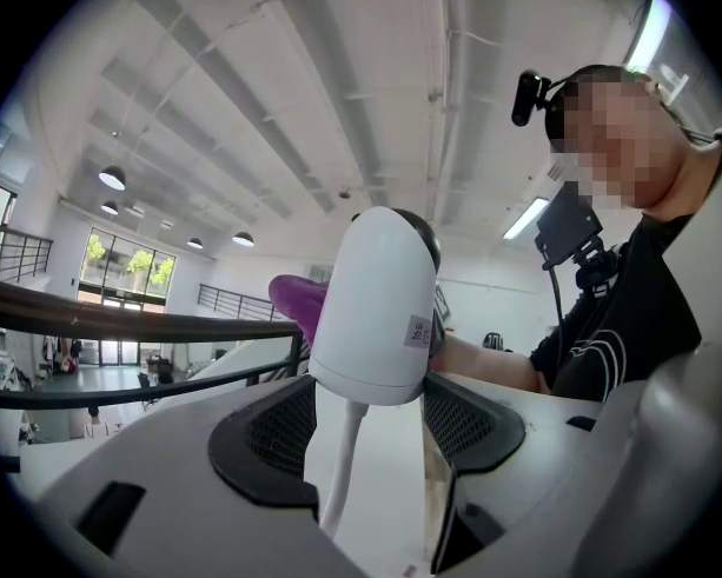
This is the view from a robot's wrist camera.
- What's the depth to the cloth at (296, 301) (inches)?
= 6.4
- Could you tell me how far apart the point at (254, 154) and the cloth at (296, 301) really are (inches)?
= 180.6
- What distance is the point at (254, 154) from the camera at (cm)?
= 298.0
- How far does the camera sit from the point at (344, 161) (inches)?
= 120.0
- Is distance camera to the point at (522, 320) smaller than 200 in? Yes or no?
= Yes
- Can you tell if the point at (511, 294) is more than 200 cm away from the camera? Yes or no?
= Yes
